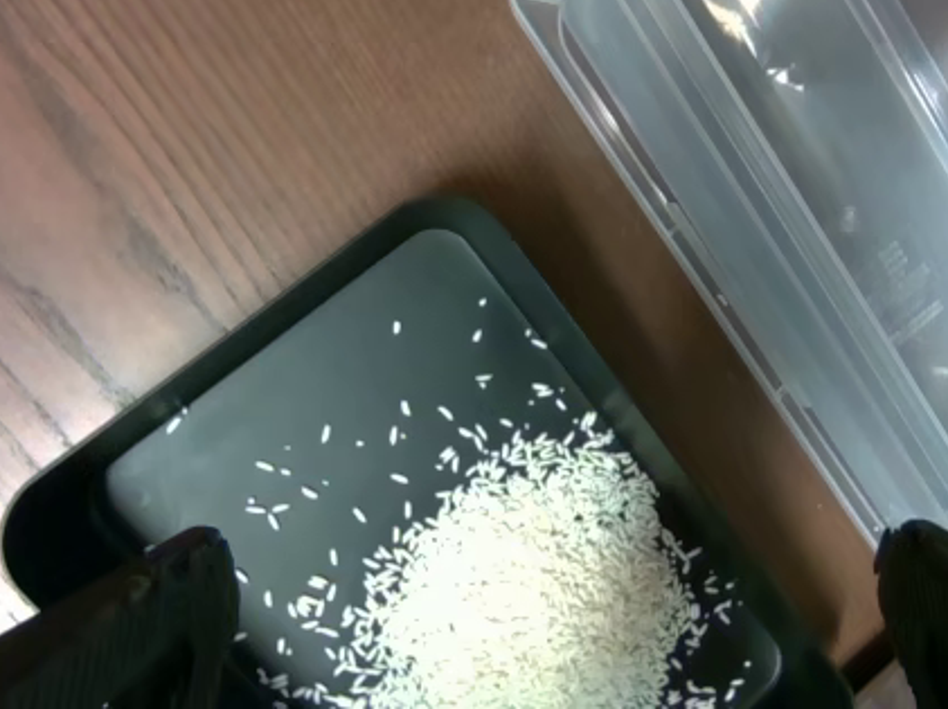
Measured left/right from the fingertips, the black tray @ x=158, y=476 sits 0.145 m to the left.
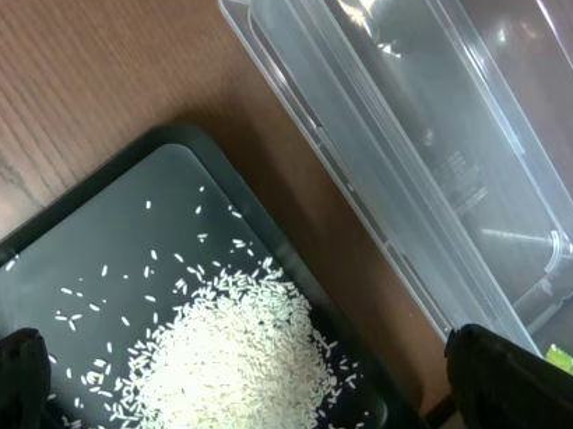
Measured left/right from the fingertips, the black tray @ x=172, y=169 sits 0.045 m to the left.
